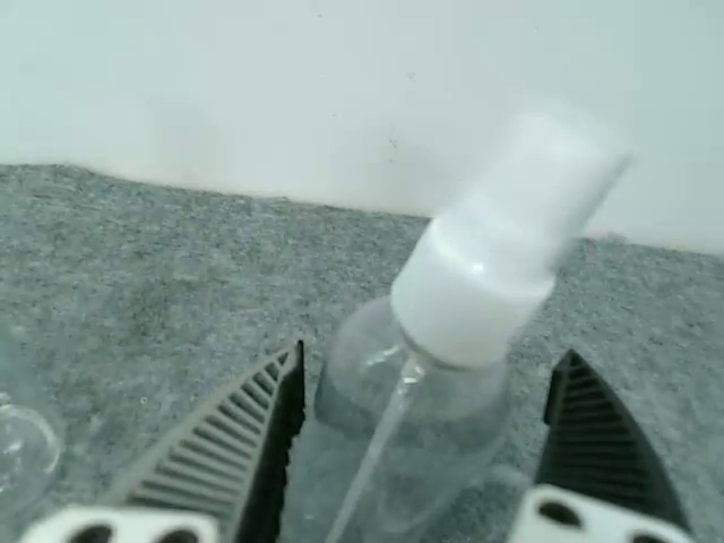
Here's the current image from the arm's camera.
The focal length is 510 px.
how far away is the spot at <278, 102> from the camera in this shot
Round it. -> It's roughly 0.22 metres from the lens.
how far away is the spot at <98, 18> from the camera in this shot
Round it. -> It's roughly 0.20 metres from the lens.
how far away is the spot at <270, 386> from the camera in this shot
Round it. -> It's roughly 0.10 metres from the lens.
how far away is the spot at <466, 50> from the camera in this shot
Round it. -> It's roughly 0.21 metres from the lens.
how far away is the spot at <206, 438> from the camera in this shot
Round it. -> It's roughly 0.09 metres from the lens.
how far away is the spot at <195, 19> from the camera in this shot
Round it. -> It's roughly 0.20 metres from the lens.
